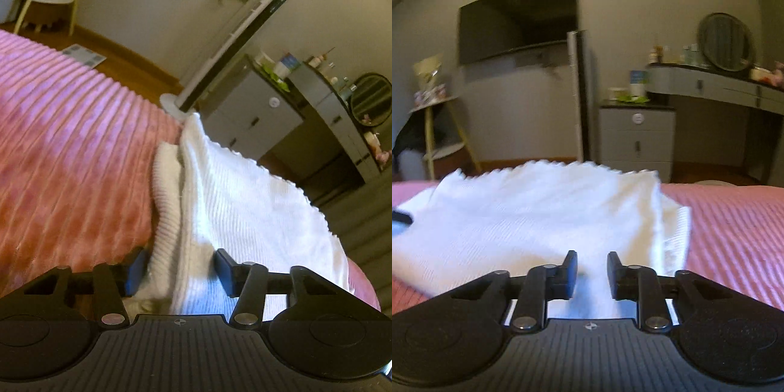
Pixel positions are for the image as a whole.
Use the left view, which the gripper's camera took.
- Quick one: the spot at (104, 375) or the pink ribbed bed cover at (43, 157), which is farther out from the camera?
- The pink ribbed bed cover at (43, 157).
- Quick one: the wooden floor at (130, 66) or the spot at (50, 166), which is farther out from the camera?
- The wooden floor at (130, 66).
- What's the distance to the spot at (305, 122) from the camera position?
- 148.7 cm.
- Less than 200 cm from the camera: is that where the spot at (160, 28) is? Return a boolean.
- True
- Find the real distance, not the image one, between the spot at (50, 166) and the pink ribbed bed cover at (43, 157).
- 1.1 cm.
